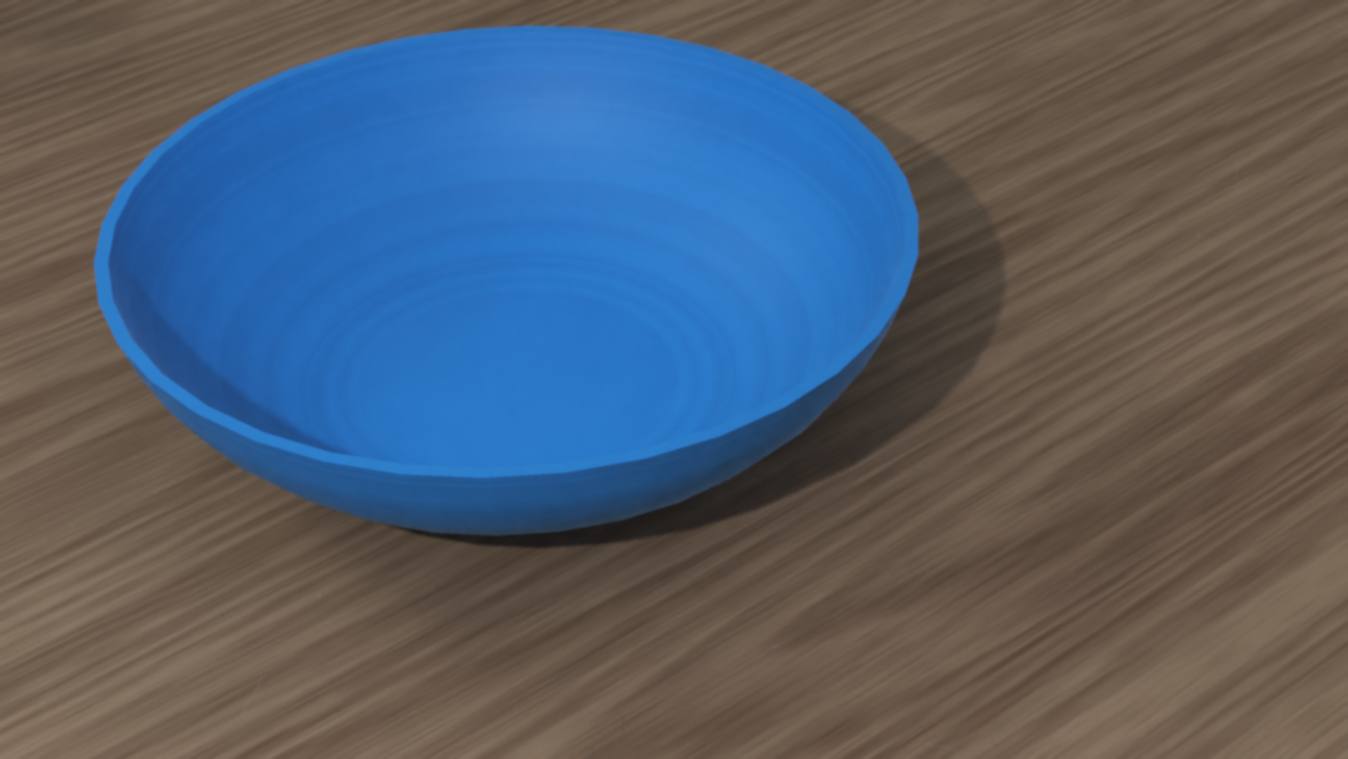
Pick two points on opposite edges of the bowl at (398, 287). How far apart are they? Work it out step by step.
Actual size ≈ 17.4 cm
Endpoints: (100, 306), (917, 255)
Apparent size = √((917 - 100)² + (306 - 255)²) = 819 px
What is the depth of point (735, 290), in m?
0.551
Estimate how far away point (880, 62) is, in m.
0.661
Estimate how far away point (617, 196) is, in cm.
57.6
